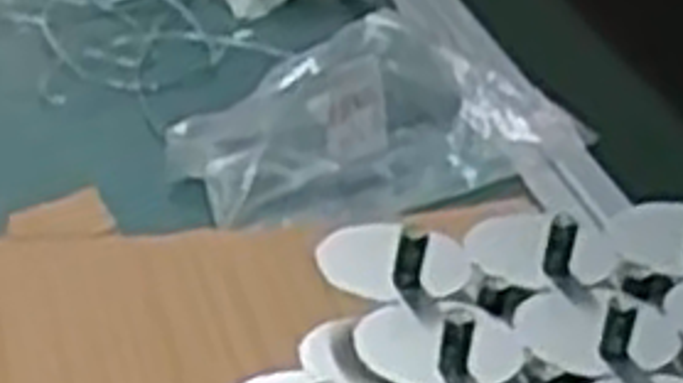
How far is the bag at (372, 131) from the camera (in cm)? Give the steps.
Edge pixels: (168, 162), (579, 134)
True size ≈ 20.8 cm
Apparent size = sqrt((579 - 168)^2 + (162 - 134)^2) = 412 px
Focal length ≈ 1610 px
Distance = focal length * true size / apparent size = 1610 * 20.8 / 412 = 81.3 cm
